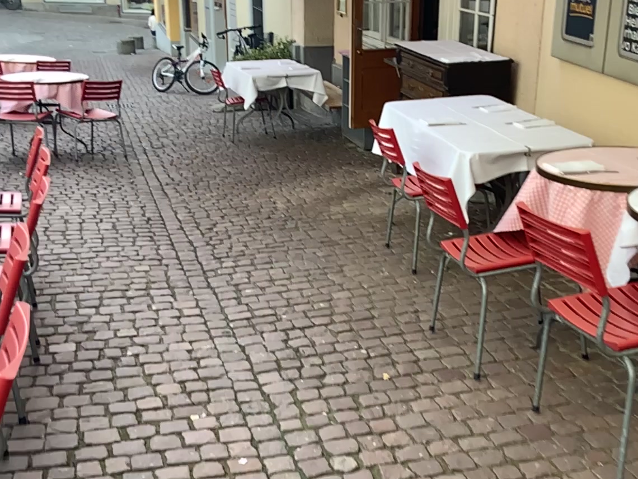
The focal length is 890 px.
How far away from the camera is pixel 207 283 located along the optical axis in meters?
4.56

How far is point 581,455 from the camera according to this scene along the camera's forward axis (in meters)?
2.74

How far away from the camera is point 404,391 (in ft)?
10.6

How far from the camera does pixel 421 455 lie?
279 cm

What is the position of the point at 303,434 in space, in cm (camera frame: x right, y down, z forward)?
(-5, 64, 296)

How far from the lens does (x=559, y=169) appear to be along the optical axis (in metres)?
3.39

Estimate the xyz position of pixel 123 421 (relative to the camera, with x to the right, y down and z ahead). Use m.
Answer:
(-0.66, 0.62, 3.05)

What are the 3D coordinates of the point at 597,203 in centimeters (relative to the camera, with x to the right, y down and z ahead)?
(94, -12, 297)

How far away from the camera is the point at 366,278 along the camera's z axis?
455 centimetres

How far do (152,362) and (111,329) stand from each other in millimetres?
445

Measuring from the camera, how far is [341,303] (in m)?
4.20

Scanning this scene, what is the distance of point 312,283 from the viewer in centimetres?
452

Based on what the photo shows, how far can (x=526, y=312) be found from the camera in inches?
157
